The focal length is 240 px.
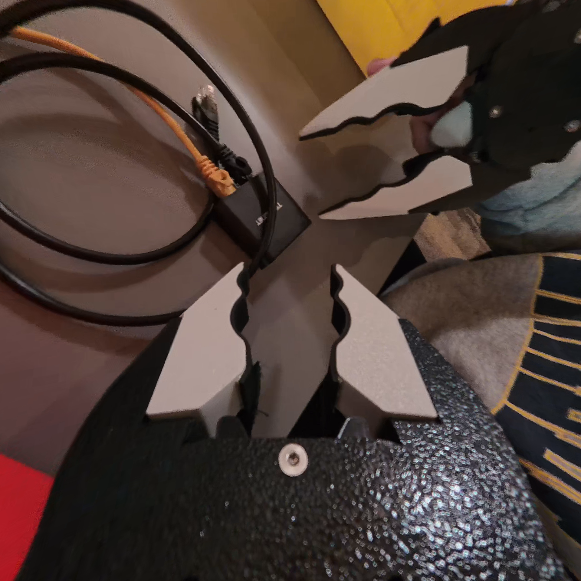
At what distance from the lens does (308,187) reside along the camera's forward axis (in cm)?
21.1

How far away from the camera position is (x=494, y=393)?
0.206 m

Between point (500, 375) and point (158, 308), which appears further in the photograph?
point (500, 375)

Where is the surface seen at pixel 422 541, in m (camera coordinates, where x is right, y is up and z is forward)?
(0.022, -0.041, 0.040)

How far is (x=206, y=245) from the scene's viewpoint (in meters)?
0.168

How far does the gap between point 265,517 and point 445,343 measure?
0.851 ft

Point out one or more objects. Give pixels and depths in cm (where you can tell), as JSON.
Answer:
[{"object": "small black switch", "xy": [260, 214], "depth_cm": 16.6}, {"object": "loose black plug", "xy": [206, 103], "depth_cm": 16.9}, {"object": "red block", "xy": [18, 503], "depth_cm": 9.7}, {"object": "black cable", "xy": [267, 176]}]

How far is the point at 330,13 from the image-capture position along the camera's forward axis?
23.8 cm

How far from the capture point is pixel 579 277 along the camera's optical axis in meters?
0.227

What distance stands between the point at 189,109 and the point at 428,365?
216 mm

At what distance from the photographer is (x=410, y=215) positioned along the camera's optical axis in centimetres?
26.5

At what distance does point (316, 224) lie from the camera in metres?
0.210

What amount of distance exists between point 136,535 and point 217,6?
0.309 meters

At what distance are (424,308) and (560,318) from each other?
117mm

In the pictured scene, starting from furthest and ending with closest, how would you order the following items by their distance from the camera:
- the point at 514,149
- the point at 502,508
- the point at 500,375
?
the point at 500,375 > the point at 514,149 > the point at 502,508

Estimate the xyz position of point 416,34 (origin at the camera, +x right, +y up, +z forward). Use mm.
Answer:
(107, 218, 207)

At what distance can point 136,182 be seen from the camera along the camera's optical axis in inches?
6.08

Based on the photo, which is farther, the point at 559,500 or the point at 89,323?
the point at 559,500
